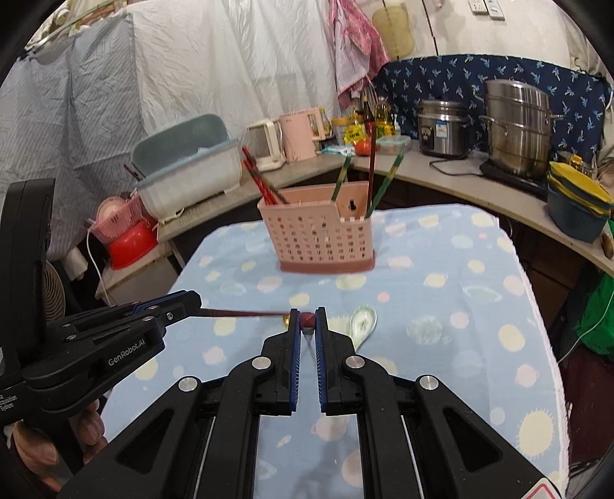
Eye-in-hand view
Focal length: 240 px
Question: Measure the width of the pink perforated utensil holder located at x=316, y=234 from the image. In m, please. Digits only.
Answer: 0.182

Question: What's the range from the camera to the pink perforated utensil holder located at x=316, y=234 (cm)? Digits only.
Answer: 39.7

